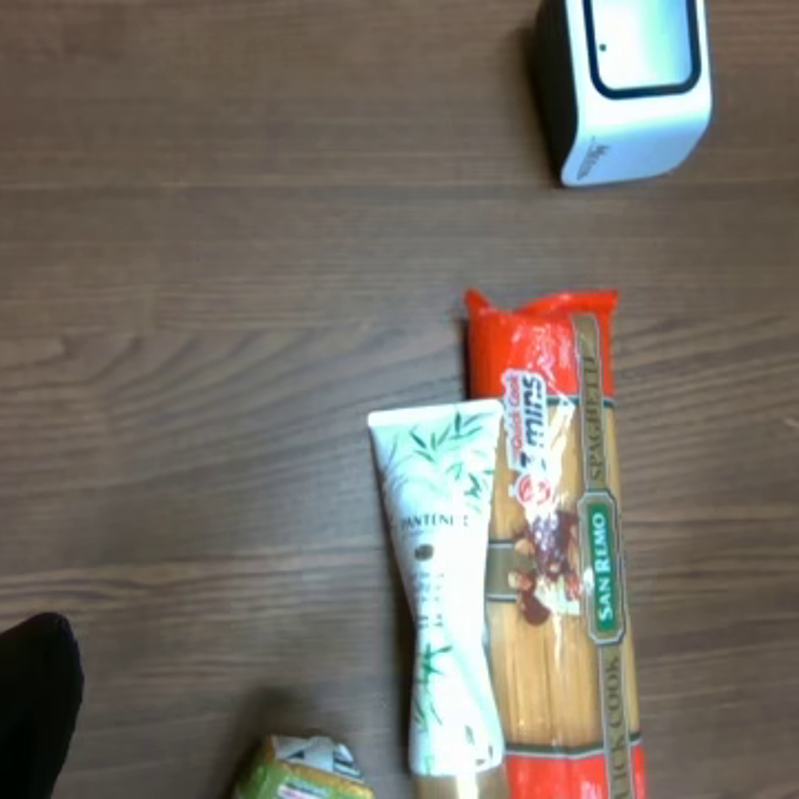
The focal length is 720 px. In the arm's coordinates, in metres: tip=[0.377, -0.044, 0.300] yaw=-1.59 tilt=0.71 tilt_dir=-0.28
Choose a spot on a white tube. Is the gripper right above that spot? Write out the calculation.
White tube: pixel (436, 442)
Spot straight below the gripper: (321, 586)
Gap right in the picture ≈ 0.056 m
Gap up in the picture ≈ 0.076 m
Picture right, in the arm's axes = (cos(yaw), sin(yaw)) = (cos(-1.59), sin(-1.59)) = (-0.019, -1.000)
Picture up, in the arm's axes = (-sin(yaw), cos(yaw)) = (1.000, -0.019)
Move = gap right × picture right + gap up × picture up = 0.056 × (-0.019, -1.000) + 0.076 × (1.000, -0.019) = (0.075, -0.057) m
New position = tip + move = (0.377, -0.044) + (0.075, -0.057) = (0.452, -0.101) m
Distance to move = √(0.075² + (-0.057)²) = 0.094 m
Lined up (within 0.02 m)? 0.094 ≥ 0.02, so no
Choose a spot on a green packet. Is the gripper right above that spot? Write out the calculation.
Green packet: pixel (302, 766)
Spot straight below the gripper: (321, 586)
Gap right in the picture ≈ -0.006 m
Gap up in the picture ≈ -0.080 m
Picture right, in the arm's axes = (cos(yaw), sin(yaw)) = (cos(-1.59), sin(-1.59)) = (-0.019, -1.000)
Picture up, in the arm's axes = (-sin(yaw), cos(yaw)) = (1.000, -0.019)
Move = gap right × picture right + gap up × picture up = -0.006 × (-0.019, -1.000) + (-0.080) × (1.000, -0.019) = (-0.080, 0.008) m
New position = tip + move = (0.377, -0.044) + (-0.080, 0.008) = (0.297, -0.036) m
Distance to move = √((-0.080)² + 0.008²) = 0.080 m
Lined up (within 0.02 m)? 0.080 ≥ 0.02, so no
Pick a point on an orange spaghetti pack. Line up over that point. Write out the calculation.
Orange spaghetti pack: pixel (540, 345)
Spot straight below the gripper: (321, 586)
Gap right in the picture ≈ 0.112 m
Gap up in the picture ≈ 0.132 m
Picture right, in the arm's axes = (cos(yaw), sin(yaw)) = (cos(-1.59), sin(-1.59)) = (-0.019, -1.000)
Picture up, in the arm's axes = (-sin(yaw), cos(yaw)) = (1.000, -0.019)
Move = gap right × picture right + gap up × picture up = 0.112 × (-0.019, -1.000) + 0.132 × (1.000, -0.019) = (0.130, -0.115) m
New position = tip + move = (0.377, -0.044) + (0.130, -0.115) = (0.507, -0.159) m
Distance to move = √(0.130² + (-0.115)²) = 0.174 m
Lined up already (within 0.02 m)? 0.174 ≥ 0.02, so no
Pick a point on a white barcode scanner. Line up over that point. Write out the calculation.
White barcode scanner: pixel (618, 47)
Spot straight below the gripper: (321, 586)
Gap right in the picture ≈ 0.150 m
Gap up in the picture ≈ 0.303 m
Picture right, in the arm's axes = (cos(yaw), sin(yaw)) = (cos(-1.59), sin(-1.59)) = (-0.019, -1.000)
Picture up, in the arm's axes = (-sin(yaw), cos(yaw)) = (1.000, -0.019)
Move = gap right × picture right + gap up × picture up = 0.150 × (-0.019, -1.000) + 0.303 × (1.000, -0.019) = (0.300, -0.156) m
New position = tip + move = (0.377, -0.044) + (0.300, -0.156) = (0.677, -0.200) m
Distance to move = √(0.300² + (-0.156)²) = 0.338 m
Lined up already (within 0.02 m)? 0.338 ≥ 0.02, so no
